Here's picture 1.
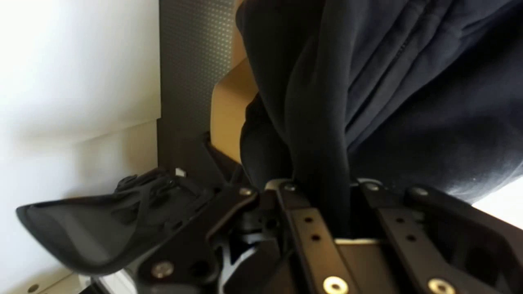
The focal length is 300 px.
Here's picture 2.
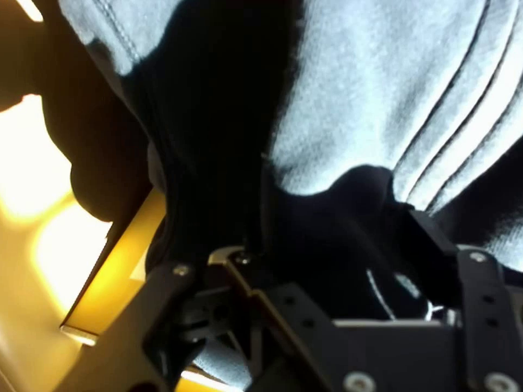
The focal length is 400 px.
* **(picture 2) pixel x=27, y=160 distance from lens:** 29.4 centimeters
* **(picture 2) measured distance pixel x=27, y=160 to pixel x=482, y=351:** 31.0 centimeters
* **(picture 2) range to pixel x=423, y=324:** 9.8 centimeters
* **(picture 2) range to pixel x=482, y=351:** 7.7 centimeters
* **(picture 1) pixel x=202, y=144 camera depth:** 188.7 centimeters
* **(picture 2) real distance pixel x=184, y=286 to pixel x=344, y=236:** 5.4 centimeters
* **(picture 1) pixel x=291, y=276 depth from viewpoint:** 8.3 centimeters
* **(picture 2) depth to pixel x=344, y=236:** 13.1 centimeters
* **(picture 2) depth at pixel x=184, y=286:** 10.8 centimeters
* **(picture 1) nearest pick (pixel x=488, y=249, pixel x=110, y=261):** Pixel x=488, y=249
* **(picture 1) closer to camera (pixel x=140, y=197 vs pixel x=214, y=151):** Pixel x=140, y=197
